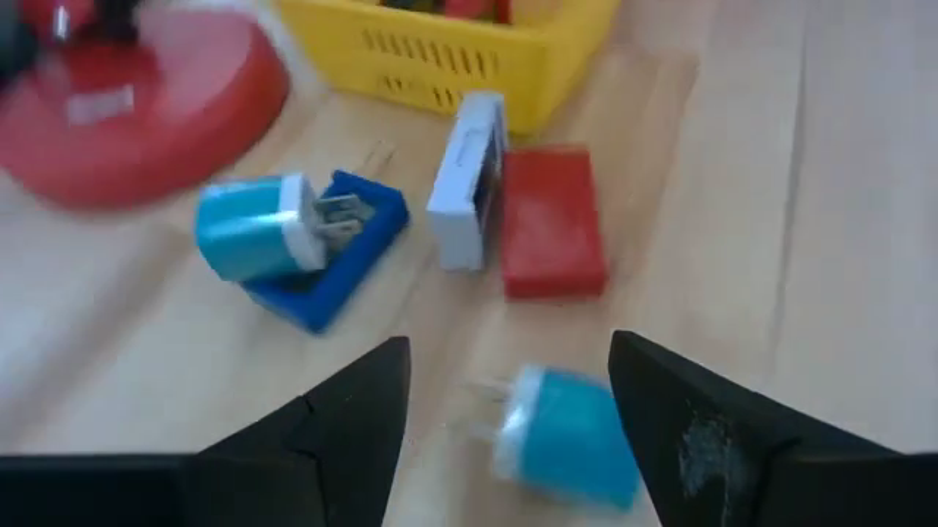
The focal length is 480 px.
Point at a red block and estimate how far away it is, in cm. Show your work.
Location: (550, 221)
Opposite edges: (503, 223), (597, 221)
Apparent size = √((597 − 503)² + (223 − 221)²) = 94 px
Physical size ≈ 3.4 cm
Distance from the camera = focal length × physical size ÷ apparent size = 480 × 3.4 ÷ 94 = 17.4 cm
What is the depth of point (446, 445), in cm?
14.8
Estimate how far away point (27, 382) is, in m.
0.179
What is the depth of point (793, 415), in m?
0.067
